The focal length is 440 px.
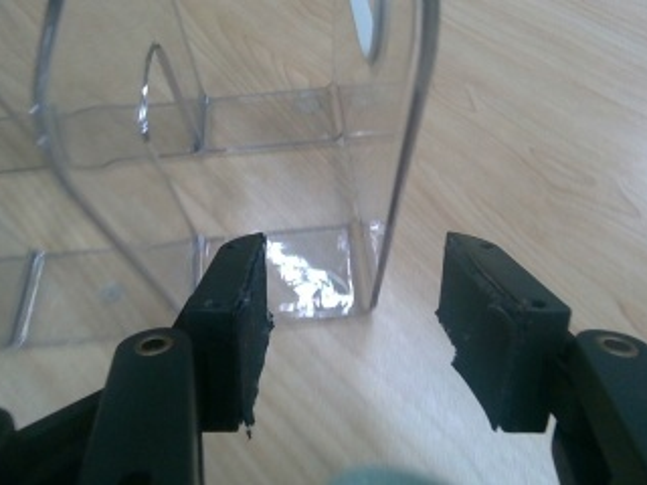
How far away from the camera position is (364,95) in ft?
0.85

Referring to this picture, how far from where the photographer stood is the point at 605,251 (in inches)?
8.25

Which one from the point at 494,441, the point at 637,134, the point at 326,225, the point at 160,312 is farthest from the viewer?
the point at 637,134

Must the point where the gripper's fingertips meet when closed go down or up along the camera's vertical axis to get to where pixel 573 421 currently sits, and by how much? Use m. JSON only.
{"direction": "down", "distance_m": 0.020}

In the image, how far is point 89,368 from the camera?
0.612ft

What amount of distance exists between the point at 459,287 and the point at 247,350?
0.143 feet

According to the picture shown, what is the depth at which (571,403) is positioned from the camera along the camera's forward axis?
0.219 ft

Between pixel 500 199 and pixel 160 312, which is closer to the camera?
pixel 160 312

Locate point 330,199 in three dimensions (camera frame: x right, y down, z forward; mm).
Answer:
(4, -22, 226)

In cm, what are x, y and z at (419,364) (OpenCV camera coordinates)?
(4.0, 5.1, 18.5)

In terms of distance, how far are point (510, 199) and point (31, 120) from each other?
27.4 centimetres

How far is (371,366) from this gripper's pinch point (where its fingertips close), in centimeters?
8.7

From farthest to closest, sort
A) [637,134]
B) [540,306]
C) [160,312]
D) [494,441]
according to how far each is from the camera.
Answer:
[637,134]
[160,312]
[494,441]
[540,306]

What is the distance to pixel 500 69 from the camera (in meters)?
0.27

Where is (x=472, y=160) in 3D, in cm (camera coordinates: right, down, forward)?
(8.0, -4.4, 23.7)

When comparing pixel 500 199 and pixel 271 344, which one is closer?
pixel 271 344

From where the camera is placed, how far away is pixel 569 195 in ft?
0.74

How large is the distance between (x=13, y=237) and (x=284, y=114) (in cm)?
15.7

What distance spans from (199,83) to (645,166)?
25.7 cm

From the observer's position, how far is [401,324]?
0.19m

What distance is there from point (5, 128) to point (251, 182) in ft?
0.52

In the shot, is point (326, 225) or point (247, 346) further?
point (326, 225)

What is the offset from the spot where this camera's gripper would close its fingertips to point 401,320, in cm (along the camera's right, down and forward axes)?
(2.7, 2.8, 8.2)

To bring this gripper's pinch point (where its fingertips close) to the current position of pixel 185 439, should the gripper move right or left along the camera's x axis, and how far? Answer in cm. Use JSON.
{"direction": "left", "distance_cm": 2.3}

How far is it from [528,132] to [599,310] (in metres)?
0.10

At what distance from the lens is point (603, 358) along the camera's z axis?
0.06 metres

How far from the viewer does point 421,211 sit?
22.2cm
